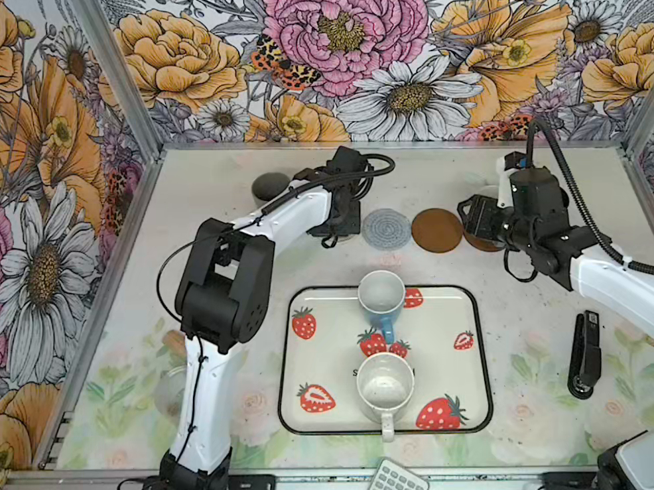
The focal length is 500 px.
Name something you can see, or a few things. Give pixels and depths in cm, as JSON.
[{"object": "blue white mug", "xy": [382, 292], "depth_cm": 92.8}, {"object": "black handle tool", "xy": [585, 368], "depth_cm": 83.5}]
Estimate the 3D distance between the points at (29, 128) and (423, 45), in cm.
74.9
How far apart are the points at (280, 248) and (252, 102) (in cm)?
64.5
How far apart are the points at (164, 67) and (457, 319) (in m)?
0.822
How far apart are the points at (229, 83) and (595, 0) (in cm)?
79.9
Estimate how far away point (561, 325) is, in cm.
94.6
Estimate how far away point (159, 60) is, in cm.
109.8
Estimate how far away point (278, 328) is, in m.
0.932
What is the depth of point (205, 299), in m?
0.577
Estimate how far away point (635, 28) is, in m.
1.054
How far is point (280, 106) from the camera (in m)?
1.202
